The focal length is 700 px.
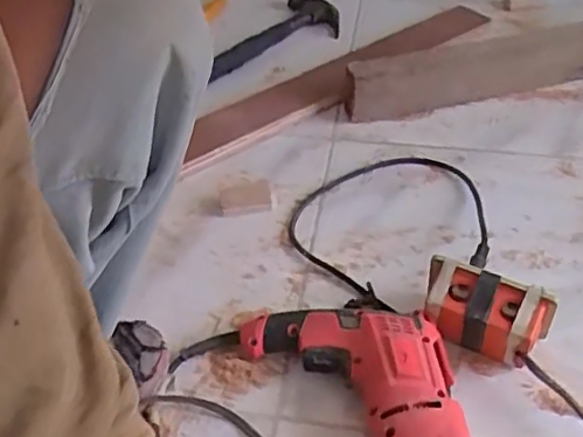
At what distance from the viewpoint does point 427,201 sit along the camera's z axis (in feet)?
2.856

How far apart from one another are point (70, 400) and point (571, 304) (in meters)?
0.600

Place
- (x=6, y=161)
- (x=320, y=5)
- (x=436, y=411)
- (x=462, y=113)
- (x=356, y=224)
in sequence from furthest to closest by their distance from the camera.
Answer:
1. (x=320, y=5)
2. (x=462, y=113)
3. (x=356, y=224)
4. (x=436, y=411)
5. (x=6, y=161)

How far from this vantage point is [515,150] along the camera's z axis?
94.9 centimetres

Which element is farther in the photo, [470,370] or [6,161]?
[470,370]

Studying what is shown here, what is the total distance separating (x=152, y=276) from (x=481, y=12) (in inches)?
35.02

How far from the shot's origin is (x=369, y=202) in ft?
2.865

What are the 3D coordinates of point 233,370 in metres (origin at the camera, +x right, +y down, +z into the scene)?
(-0.055, 0.144, 0.666)

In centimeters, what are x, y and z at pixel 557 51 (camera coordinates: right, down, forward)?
(39.6, -24.7, 103.7)

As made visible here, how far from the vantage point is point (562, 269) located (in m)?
0.775

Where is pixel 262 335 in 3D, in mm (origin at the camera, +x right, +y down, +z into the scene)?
(-28, 111, 669)

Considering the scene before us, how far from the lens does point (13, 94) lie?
0.810 feet

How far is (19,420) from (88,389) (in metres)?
0.040

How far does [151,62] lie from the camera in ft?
1.103

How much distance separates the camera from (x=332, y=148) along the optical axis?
3.142 ft

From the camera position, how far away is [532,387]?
64.4 centimetres

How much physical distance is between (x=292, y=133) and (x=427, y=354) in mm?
475

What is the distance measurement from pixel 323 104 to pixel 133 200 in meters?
0.688

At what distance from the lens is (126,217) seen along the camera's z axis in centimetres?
38.6

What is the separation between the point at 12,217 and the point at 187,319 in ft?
1.604

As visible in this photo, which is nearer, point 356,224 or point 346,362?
point 346,362

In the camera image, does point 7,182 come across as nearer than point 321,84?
Yes

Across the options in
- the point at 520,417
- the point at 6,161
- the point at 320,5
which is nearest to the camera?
the point at 6,161
